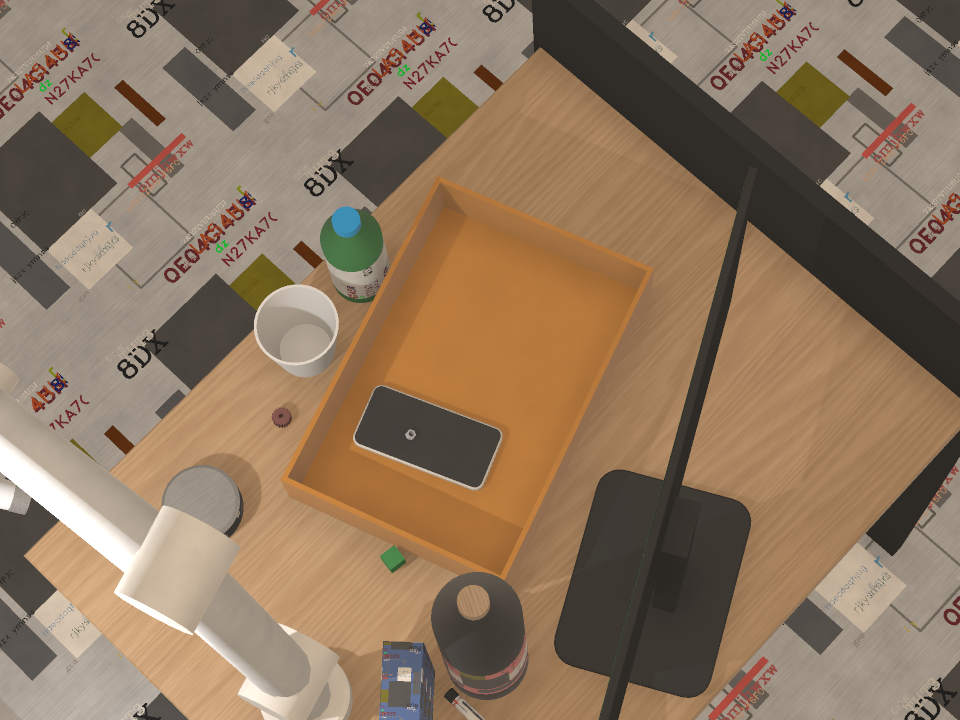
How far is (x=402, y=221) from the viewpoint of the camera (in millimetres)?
2414

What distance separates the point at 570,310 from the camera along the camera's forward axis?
236.9cm

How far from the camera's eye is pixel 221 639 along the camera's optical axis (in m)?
1.831

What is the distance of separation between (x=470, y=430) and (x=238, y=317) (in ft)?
2.924

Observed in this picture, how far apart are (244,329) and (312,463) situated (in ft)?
2.725

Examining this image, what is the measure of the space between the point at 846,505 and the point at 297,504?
23.32 inches

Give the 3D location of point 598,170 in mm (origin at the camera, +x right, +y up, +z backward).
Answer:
(134, 215, -2422)

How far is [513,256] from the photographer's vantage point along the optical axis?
2392 millimetres

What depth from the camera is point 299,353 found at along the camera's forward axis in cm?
236.7

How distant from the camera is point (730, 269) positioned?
1.897 metres

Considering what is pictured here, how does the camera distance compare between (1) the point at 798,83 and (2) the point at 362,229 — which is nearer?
(2) the point at 362,229

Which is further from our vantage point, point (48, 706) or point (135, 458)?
point (48, 706)

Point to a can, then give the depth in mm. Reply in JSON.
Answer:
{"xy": [206, 497], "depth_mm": 2290}

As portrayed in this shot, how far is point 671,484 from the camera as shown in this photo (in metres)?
1.839

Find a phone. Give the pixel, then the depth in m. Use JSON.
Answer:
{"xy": [435, 440], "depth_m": 2.322}

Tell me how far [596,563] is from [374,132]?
1.130 meters

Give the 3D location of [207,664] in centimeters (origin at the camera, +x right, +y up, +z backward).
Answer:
(-29.0, -32.4, -227.0)

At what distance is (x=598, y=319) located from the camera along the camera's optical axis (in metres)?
2.365

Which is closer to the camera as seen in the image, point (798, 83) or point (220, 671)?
point (220, 671)
